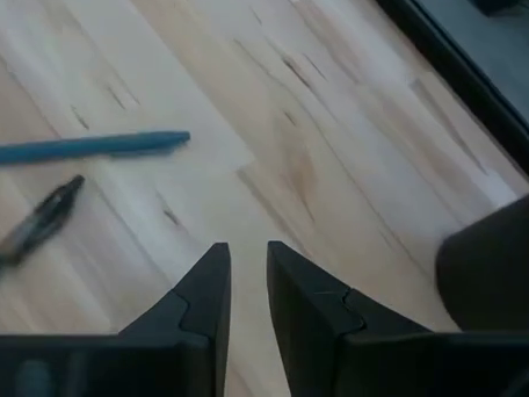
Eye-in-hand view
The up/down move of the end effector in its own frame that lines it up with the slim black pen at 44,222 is 3 centimeters down.
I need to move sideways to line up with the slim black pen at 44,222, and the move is 10 centimeters to the left.
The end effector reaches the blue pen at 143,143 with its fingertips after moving 5 centimeters to the left, 0 centimeters up and 12 centimeters forward.
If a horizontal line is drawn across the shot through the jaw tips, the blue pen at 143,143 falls above it.
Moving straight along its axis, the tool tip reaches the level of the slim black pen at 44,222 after 8 centimeters.
